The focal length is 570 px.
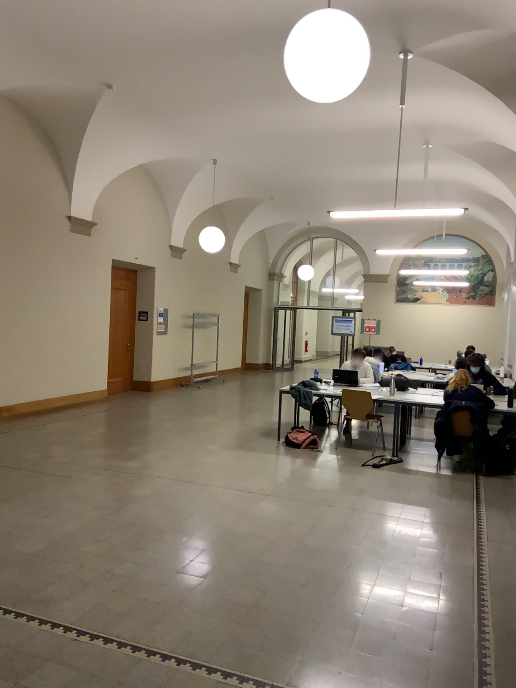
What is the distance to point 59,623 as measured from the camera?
299 cm

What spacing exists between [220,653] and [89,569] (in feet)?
3.96

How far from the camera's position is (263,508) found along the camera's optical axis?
4.93 m

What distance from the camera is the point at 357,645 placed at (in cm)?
294

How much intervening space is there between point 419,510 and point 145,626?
9.22 ft

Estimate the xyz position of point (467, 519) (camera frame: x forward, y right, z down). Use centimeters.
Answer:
(484, 178, 154)

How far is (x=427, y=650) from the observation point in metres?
2.93

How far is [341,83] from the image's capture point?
10.6 ft

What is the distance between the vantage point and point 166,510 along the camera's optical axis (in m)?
4.75

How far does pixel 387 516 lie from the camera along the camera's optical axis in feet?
15.9

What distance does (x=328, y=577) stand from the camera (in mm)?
3664

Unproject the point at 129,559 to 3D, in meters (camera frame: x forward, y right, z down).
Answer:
(3.81, -0.85, 1.48)

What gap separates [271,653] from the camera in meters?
2.82

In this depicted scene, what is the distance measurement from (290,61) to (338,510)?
3.54m

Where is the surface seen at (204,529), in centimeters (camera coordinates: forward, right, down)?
(439, -41, 148)
